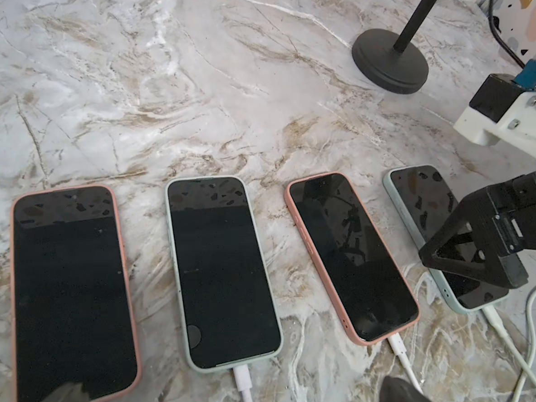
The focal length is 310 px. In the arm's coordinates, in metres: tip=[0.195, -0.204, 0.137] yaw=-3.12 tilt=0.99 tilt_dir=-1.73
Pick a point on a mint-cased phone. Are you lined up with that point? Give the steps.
Mint-cased phone: pixel (222, 270)
Going straight down, the gripper lands at: (183, 397)
Error right in the picture: about 0.023 m
Error up in the picture: about 0.083 m
Picture right, in the arm's axes = (cos(yaw), sin(yaw)) = (cos(-3.12), sin(-3.12)) = (-1.000, -0.022)
Picture up, in the arm's axes = (-sin(yaw), cos(yaw)) = (0.022, -1.000)
Move = error right * picture right + error up * picture up = 0.023 * (-1.000, -0.022) + 0.083 * (0.022, -1.000) = (-0.021, -0.084) m
Goal = tip + move = (0.195, -0.204) + (-0.021, -0.084) = (0.174, -0.288) m
Length of the move = sqrt((-0.021)^2 + (-0.084)^2) = 0.087 m
Lined up (within 0.02 m)? 0.087 >= 0.02, so no
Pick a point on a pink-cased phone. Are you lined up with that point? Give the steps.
Pink-cased phone: pixel (71, 294)
Going straight down, the gripper lands at: (183, 397)
Error right in the picture: about -0.081 m
Error up in the picture: about 0.059 m
Picture right, in the arm's axes = (cos(yaw), sin(yaw)) = (cos(-3.12), sin(-3.12)) = (-1.000, -0.022)
Picture up, in the arm's axes = (-sin(yaw), cos(yaw)) = (0.022, -1.000)
Move = error right * picture right + error up * picture up = -0.081 * (-1.000, -0.022) + 0.059 * (0.022, -1.000) = (0.082, -0.057) m
Goal = tip + move = (0.195, -0.204) + (0.082, -0.057) = (0.277, -0.261) m
Length of the move = sqrt(0.082^2 + (-0.057)^2) = 0.100 m
Lined up (within 0.02 m)? 0.100 >= 0.02, so no
